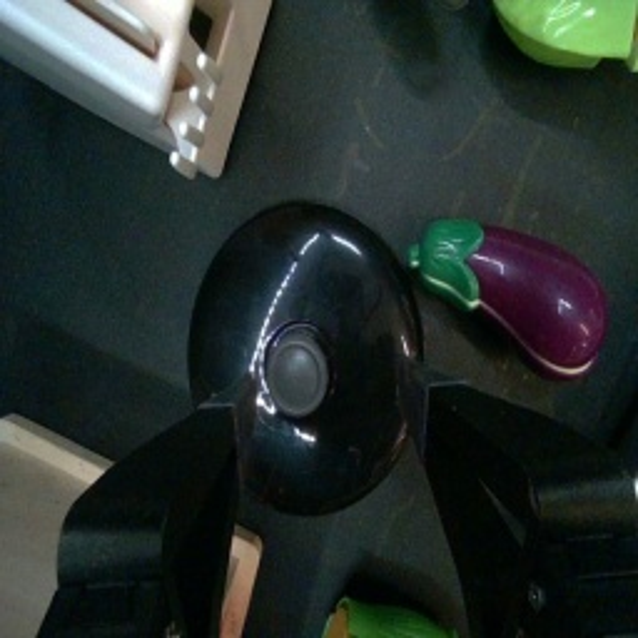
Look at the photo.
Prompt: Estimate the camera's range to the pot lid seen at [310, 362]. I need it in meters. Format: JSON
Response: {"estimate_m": 0.160}

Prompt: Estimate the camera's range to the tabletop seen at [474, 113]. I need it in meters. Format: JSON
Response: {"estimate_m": 0.173}

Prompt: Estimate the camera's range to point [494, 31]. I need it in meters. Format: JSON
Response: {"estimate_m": 0.169}

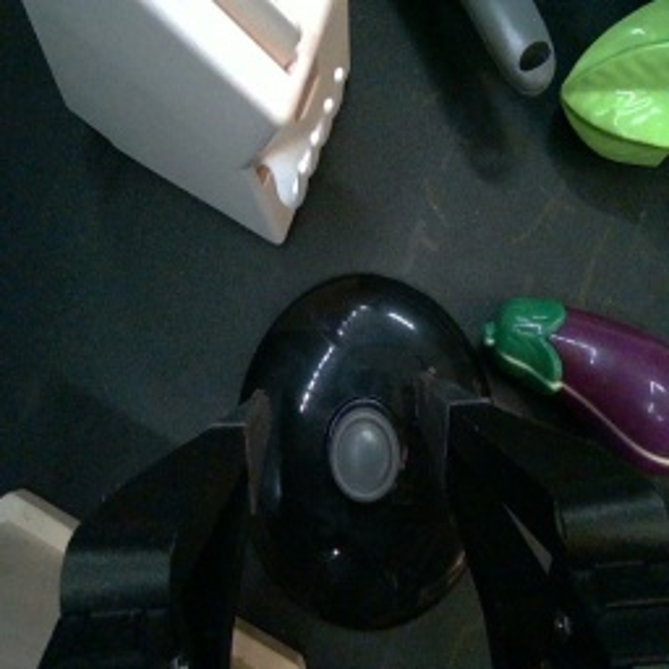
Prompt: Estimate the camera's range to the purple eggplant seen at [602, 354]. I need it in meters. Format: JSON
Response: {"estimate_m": 0.149}

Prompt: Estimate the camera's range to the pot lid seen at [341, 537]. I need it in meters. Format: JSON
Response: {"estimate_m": 0.162}

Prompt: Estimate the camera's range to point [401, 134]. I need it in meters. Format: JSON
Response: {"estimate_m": 0.187}

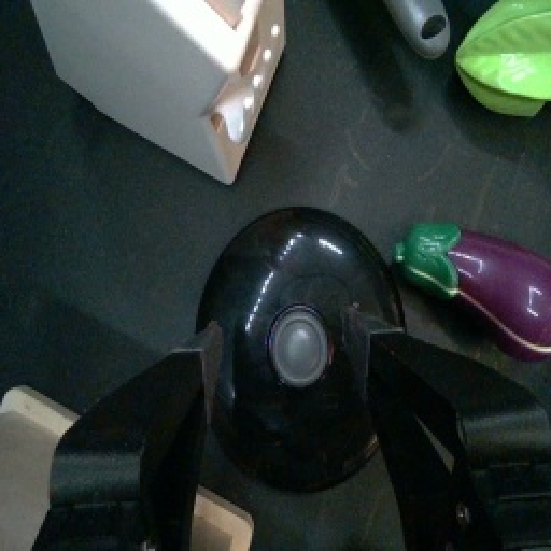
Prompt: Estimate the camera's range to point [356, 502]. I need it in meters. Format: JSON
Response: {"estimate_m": 0.175}

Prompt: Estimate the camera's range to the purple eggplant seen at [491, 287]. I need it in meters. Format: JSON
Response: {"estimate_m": 0.151}

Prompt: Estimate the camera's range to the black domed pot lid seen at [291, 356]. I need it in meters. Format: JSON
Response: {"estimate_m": 0.156}

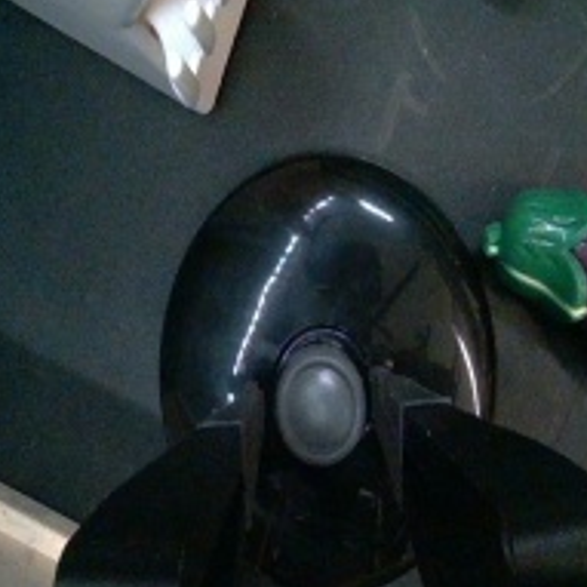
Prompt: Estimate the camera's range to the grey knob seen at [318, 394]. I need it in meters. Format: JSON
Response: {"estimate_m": 0.139}

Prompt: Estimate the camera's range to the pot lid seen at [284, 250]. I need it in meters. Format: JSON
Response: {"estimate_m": 0.152}

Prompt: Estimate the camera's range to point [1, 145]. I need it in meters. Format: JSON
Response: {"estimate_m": 0.172}

